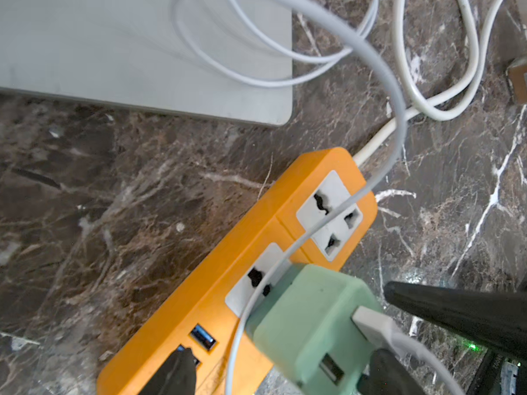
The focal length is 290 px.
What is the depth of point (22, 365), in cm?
11.6
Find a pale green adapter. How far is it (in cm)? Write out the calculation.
Location: (301, 329)
Edge pixels: (284, 375), (361, 280)
Span in the image = sqrt((361 - 284)^2 + (375 - 280)^2) = 122 px
True span: about 4.0 cm
Distance from the camera = focal length * true span / span in the image = 290 * 4.0 / 122 = 9.5 cm
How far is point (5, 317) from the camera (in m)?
0.114
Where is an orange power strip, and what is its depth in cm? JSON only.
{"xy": [194, 322], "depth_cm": 12.0}
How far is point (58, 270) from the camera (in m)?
0.122
